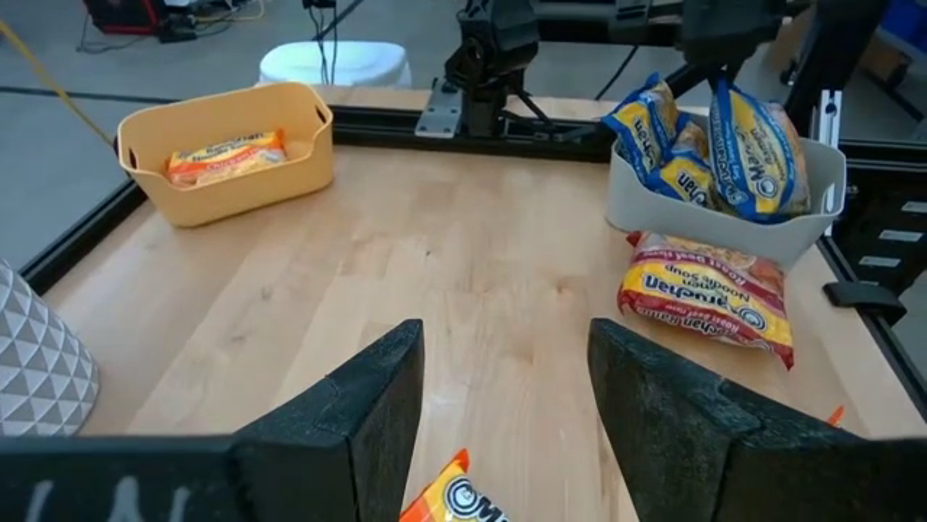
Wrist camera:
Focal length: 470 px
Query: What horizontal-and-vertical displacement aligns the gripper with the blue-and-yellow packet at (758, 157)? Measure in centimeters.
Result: right by 23.9, up by 0.6
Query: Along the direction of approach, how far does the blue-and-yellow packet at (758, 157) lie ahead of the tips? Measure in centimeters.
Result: 31.3
